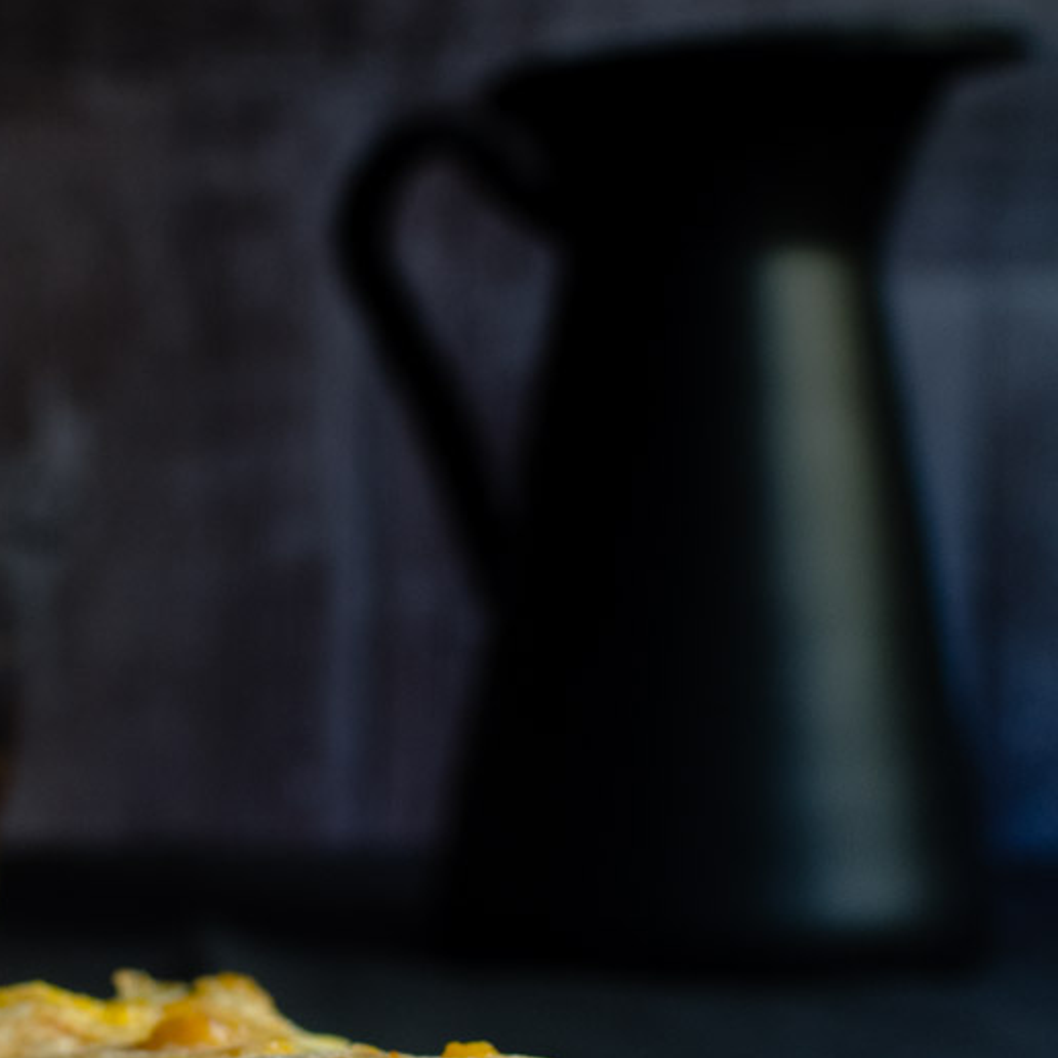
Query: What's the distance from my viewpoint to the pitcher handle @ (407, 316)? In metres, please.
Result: 0.879 metres
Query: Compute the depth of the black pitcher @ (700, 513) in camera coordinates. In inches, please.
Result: 33.0 inches
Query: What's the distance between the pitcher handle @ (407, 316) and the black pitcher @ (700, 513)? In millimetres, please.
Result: 88 millimetres
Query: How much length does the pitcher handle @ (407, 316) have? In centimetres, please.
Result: 11.1 centimetres
